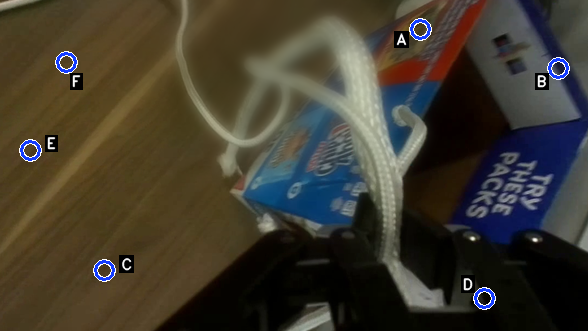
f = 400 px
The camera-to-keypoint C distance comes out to 15.8 inches.
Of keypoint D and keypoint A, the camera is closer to keypoint D.
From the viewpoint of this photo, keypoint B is 13.5 inches away.
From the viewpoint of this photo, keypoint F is 14.9 inches away.
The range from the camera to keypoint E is 14.6 inches.
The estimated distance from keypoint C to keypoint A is 14.6 inches.
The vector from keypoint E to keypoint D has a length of 15.7 inches.
